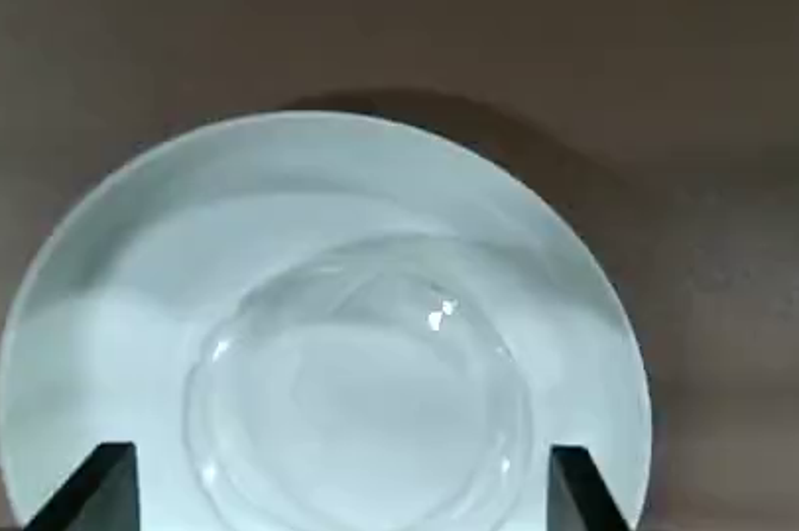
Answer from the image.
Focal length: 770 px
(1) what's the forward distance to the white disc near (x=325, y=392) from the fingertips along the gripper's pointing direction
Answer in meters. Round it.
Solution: 0.07 meters from the fingertips.
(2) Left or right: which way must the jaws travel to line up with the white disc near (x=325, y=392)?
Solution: That's left.
